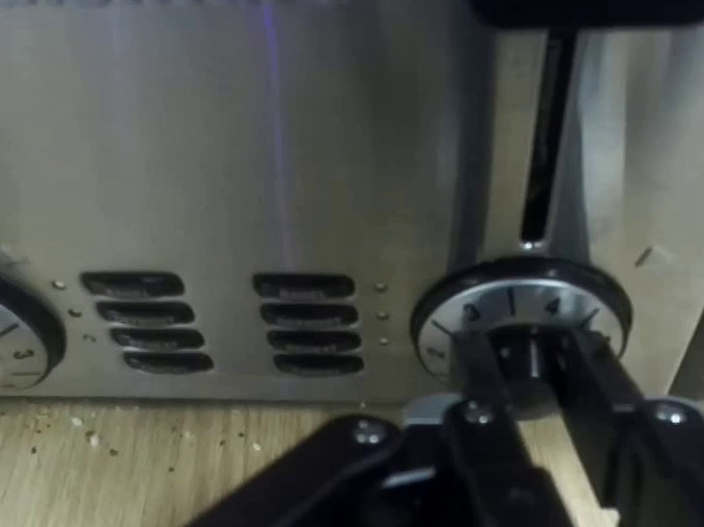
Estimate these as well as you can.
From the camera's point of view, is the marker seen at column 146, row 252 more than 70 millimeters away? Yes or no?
Not in frame.
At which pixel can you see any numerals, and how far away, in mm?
column 471, row 312, 165 millimeters
